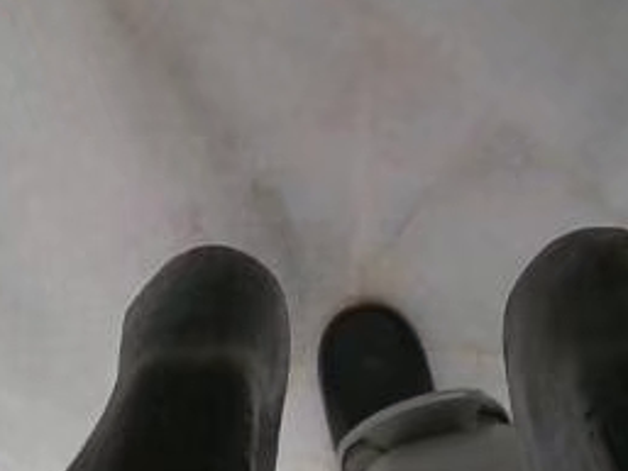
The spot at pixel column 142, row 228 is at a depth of 602mm.
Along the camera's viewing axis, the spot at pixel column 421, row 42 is 594mm out.
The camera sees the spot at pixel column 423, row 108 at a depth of 596mm.
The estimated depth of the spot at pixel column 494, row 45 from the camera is 593mm.
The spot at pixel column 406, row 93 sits 596mm from the camera.
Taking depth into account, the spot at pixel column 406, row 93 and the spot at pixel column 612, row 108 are 126mm apart.
